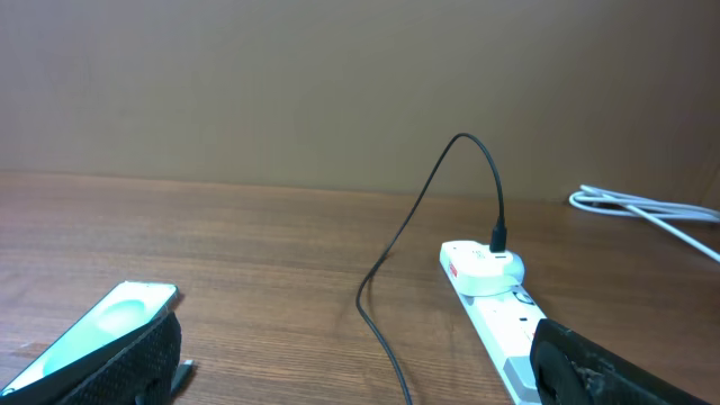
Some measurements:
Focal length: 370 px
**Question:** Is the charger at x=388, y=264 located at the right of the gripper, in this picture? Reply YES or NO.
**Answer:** YES.

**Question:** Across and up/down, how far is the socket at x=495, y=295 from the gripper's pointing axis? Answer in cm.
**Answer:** Shift 13.4 cm right and 15.8 cm down.

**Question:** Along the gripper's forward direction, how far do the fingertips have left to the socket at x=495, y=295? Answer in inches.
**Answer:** The socket at x=495, y=295 is 8.4 in ahead.

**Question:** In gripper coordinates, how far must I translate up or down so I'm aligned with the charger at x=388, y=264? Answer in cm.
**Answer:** Shift 18.4 cm down.

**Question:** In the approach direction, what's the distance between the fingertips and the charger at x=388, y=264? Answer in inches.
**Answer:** Approximately 11.9 in.

